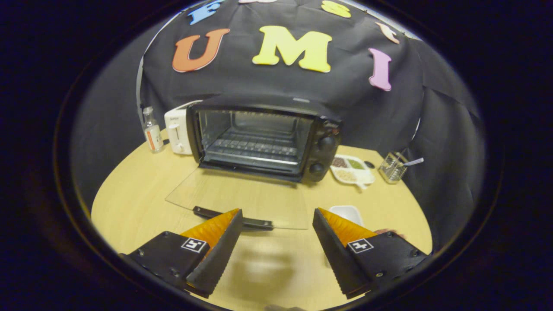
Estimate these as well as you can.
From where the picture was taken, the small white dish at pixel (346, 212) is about 24.4 cm away.
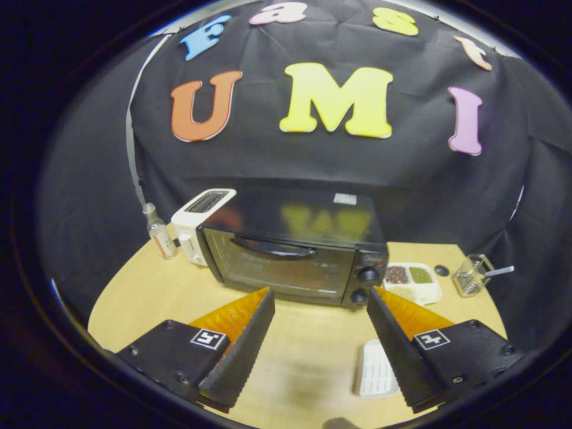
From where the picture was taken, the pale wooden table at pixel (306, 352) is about 25.6 cm away.
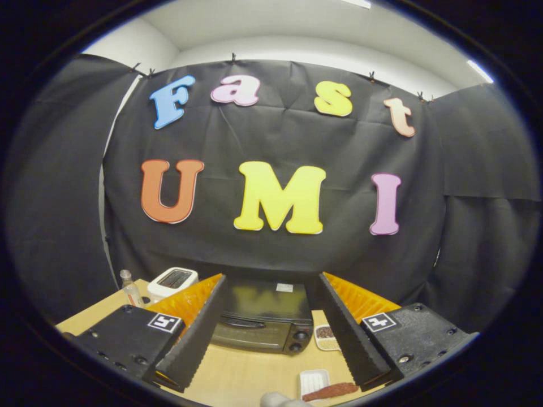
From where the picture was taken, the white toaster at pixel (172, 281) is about 48.6 cm away.
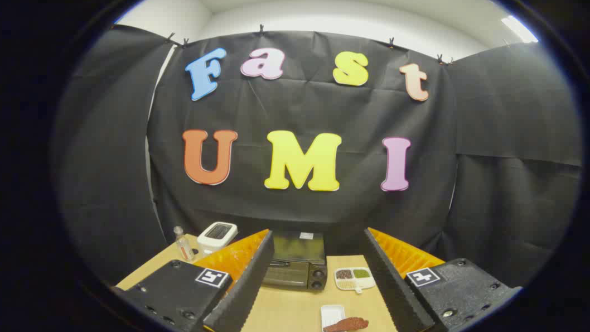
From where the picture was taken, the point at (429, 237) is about 74.7 cm away.
